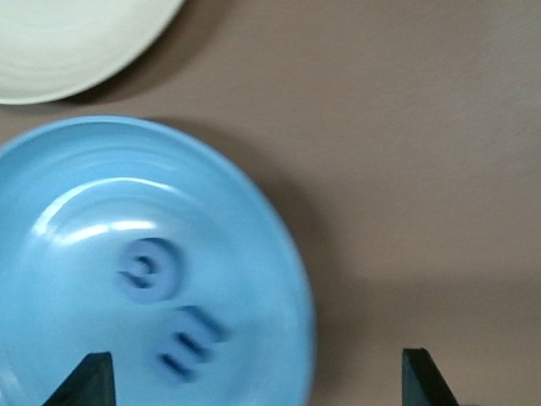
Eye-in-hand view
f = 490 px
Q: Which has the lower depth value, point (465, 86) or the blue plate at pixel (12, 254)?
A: point (465, 86)
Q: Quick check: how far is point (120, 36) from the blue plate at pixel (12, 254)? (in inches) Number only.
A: 5.1
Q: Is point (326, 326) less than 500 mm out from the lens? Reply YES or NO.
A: YES
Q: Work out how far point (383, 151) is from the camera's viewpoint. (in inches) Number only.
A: 8.8
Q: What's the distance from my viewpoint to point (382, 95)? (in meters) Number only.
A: 0.222
